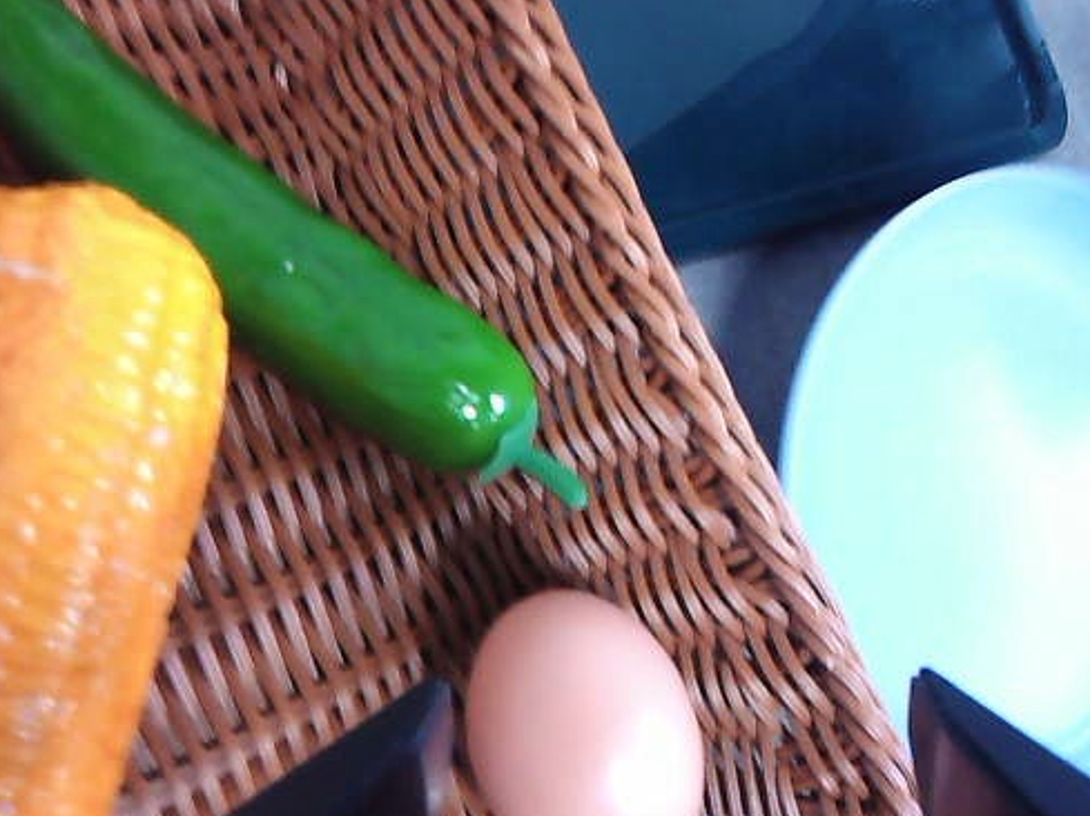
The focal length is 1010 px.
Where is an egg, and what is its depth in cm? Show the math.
Location: (580, 723)
Edge pixels: (476, 779), (689, 708)
Size in the image = √((689 − 476)² + (779 − 708)²) = 225 px
Physical size ≈ 4.3 cm
Depth = focal length × physical size / size in the image = 1010 × 4.3 / 225 = 19.3 cm
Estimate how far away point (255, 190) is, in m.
0.190
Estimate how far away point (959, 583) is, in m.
0.324
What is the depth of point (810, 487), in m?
0.298
